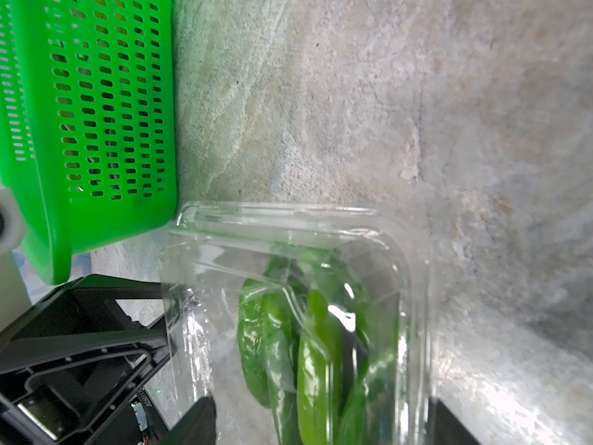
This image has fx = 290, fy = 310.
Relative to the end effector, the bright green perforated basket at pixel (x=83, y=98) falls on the left.
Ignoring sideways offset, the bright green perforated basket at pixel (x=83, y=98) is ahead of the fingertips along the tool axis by 145 millimetres.
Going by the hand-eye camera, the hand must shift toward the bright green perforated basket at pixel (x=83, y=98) up.
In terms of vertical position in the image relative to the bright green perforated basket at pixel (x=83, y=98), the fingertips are further down.
